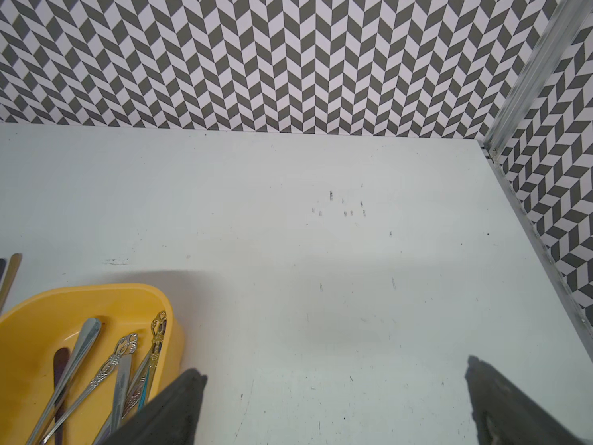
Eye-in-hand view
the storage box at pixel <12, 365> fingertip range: 345 mm
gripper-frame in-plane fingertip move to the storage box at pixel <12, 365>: left 296 mm, then down 141 mm
